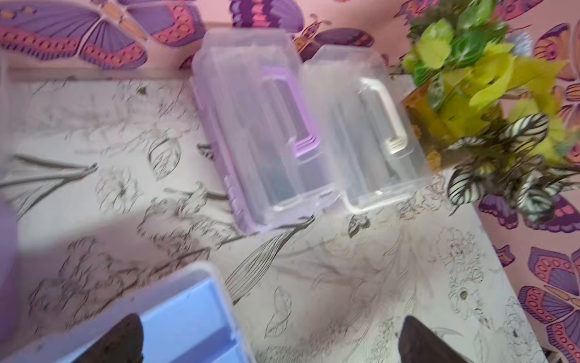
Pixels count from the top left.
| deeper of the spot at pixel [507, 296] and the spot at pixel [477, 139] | the spot at pixel [507, 296] |
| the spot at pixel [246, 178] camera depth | 0.33 m |
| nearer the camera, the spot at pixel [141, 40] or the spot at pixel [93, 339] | the spot at pixel [93, 339] |
